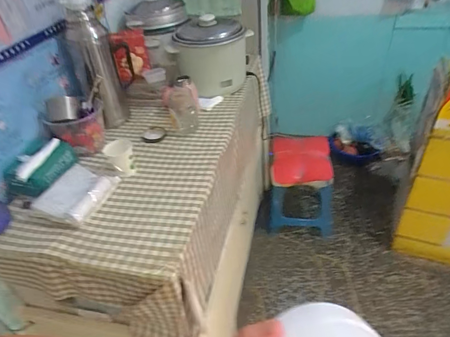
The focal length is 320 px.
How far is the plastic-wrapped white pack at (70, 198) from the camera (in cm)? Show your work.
Opposite edges: (30, 212), (120, 179)
True size ≈ 24.0 cm
Apparent size = √((120 - 30)² + (212 - 179)²) = 96 px
Depth = focal length × true size / apparent size = 320 × 24.0 / 96 = 80.0 cm
